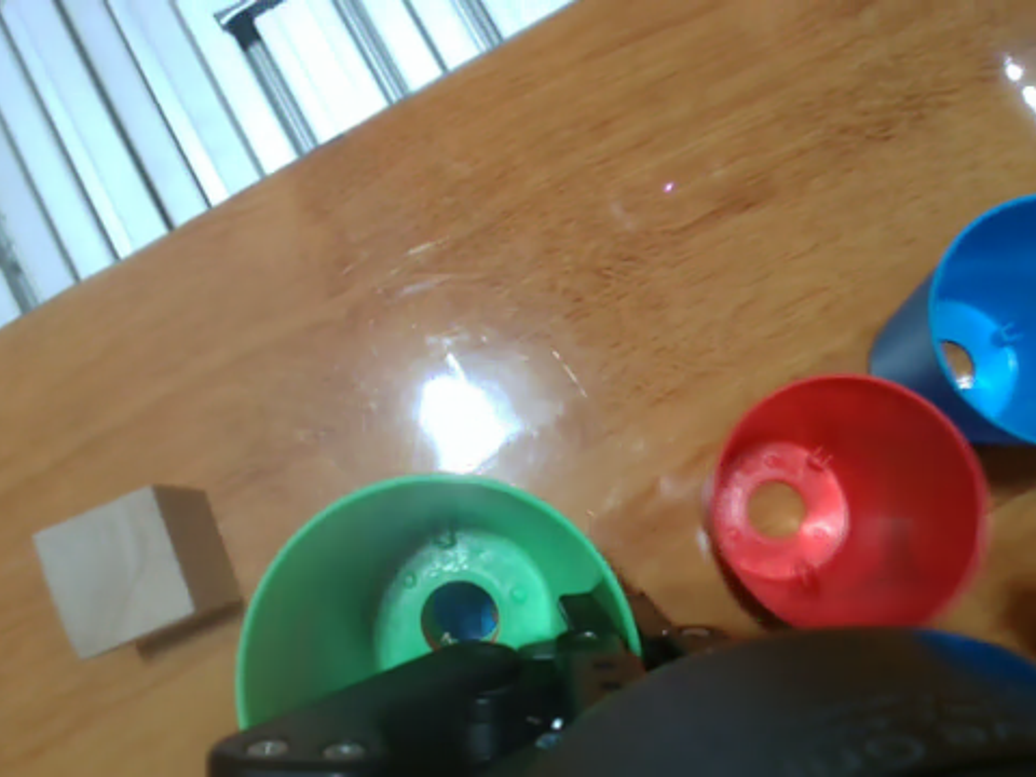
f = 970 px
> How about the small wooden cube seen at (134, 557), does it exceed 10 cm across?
nope
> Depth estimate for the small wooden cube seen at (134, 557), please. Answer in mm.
It's roughly 347 mm from the lens.
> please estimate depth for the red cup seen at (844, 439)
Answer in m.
The red cup seen at (844, 439) sits about 0.346 m away.
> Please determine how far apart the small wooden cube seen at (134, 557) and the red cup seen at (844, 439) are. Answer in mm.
I get 255 mm.
